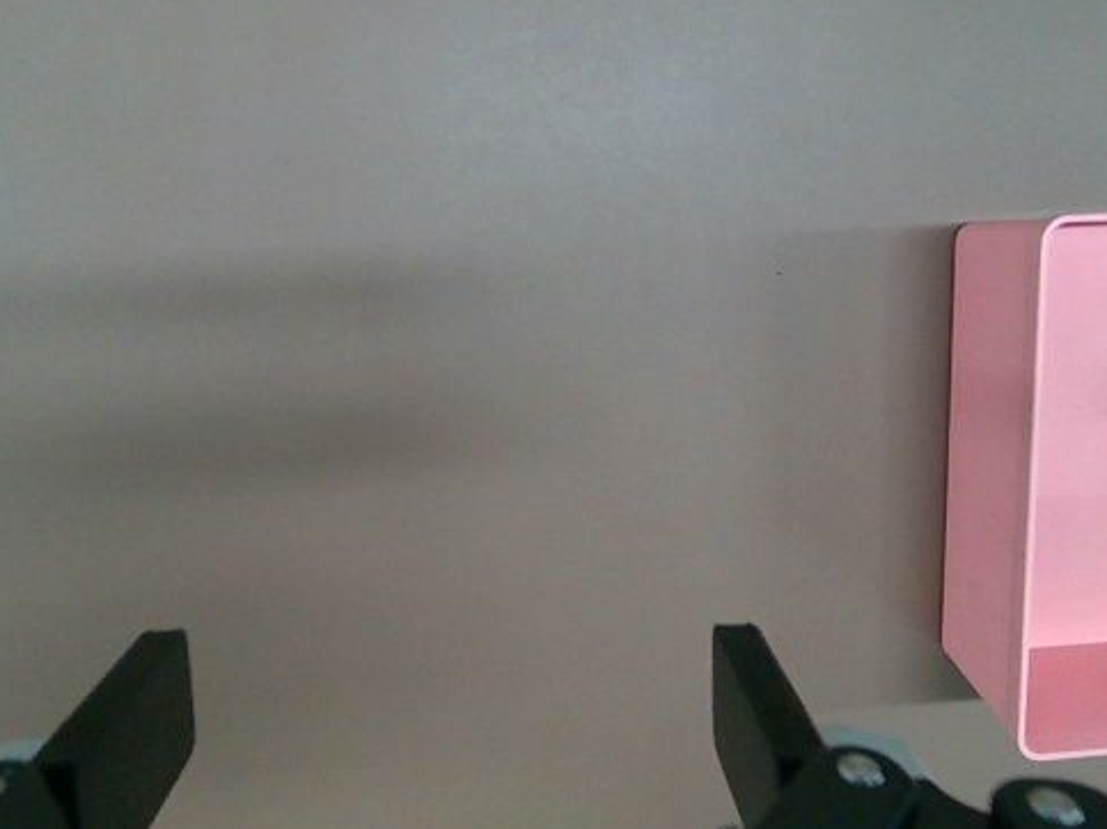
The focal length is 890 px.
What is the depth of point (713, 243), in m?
0.559
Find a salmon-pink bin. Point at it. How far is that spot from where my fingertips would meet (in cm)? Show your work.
Where the fingertips would meet: at (456, 637), depth ~ 16.4 cm
Salmon-pink bin: at (1092, 608), depth ~ 61.6 cm
Forward = object depth - fingertip depth = 61.6 - 16.4 = 45.2 cm
Right of the fingertips ~ 41.6 cm
Down from the fingertips ~ 14.6 cm
Straight-line distance = sqrt(forward**2 + right**2 + down**2) = sqrt(45.2**2 + 41.6**2 + 14.6**2) = 63.1 cm
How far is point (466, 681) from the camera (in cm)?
59.3
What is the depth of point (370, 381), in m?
0.558
